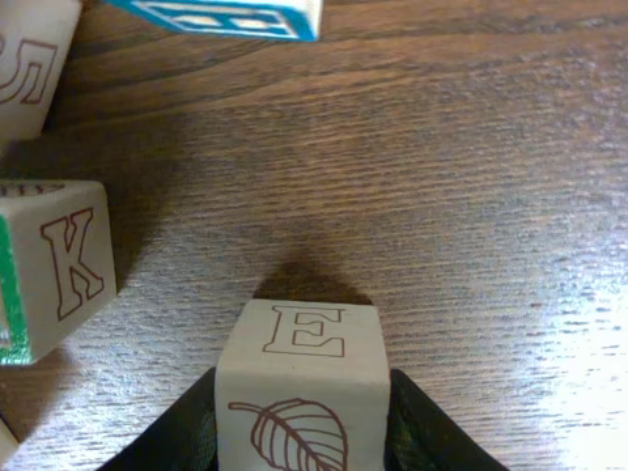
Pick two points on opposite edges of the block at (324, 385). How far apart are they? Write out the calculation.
Actual size ≈ 3.1 cm
Endpoints: (216, 385), (389, 385)
Apparent size = 389 - 216 = 173 px
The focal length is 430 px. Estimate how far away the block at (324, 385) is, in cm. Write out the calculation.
Depth = focal length × actual size / apparent size = 430 × 3.1 / 173 = 7.7 cm
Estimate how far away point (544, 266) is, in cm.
9.4
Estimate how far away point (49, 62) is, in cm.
8.4
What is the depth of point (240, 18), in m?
0.070
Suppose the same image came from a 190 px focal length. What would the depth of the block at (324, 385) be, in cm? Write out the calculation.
Depth = focal length × actual size / apparent size = 190 × 3.1 / 173 = 3.4 cm
